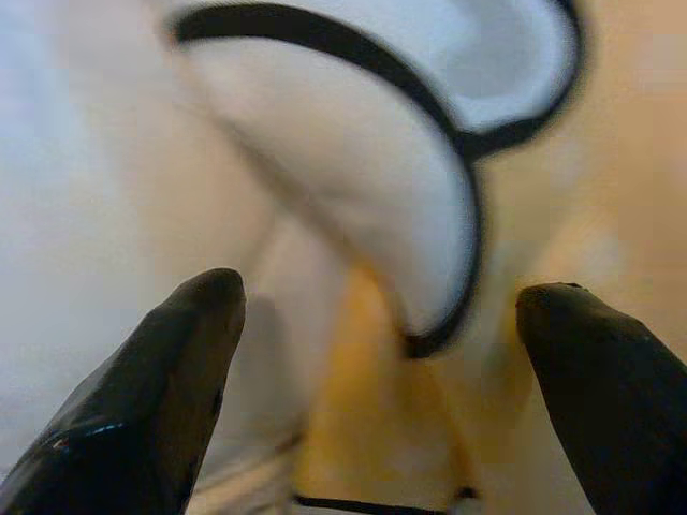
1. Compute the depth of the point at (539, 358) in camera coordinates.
90 millimetres.
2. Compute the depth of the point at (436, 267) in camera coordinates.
89 millimetres.
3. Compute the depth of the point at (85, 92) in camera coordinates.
113 millimetres.
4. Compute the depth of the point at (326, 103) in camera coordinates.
80 millimetres.
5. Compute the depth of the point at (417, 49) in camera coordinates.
78 millimetres.
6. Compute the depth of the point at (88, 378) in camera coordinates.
63 millimetres.
